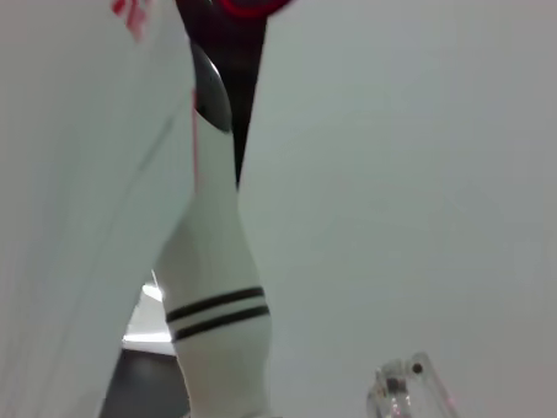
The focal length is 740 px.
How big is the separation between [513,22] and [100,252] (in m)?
0.720

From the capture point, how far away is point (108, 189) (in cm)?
27.1

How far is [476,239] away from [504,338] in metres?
0.108

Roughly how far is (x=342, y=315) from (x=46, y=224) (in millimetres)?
588

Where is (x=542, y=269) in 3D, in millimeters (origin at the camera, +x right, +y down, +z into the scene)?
(273, 63, 776)

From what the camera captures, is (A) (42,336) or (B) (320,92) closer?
(A) (42,336)

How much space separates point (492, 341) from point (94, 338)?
0.566 m

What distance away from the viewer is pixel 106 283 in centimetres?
28.4

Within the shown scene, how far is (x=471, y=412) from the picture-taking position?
0.742 m

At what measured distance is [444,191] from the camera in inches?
32.15

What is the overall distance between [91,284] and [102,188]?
0.035 metres

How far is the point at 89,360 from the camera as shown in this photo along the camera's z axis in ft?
0.913

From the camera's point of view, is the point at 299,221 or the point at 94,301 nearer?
the point at 94,301

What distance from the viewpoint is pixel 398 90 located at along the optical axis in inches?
33.98

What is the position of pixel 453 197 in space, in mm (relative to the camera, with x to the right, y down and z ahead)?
(190, -13, 813)

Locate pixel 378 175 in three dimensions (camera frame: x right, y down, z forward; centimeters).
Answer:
(11.1, -3.8, 83.3)

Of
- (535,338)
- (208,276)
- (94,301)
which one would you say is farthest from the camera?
(535,338)

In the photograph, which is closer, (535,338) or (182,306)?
(182,306)

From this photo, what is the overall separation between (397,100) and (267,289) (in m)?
0.265

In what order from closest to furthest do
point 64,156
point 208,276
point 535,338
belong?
1. point 64,156
2. point 208,276
3. point 535,338

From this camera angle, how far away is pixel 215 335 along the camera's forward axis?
45.9 centimetres

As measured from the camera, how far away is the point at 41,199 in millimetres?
221

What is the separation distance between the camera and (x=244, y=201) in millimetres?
844
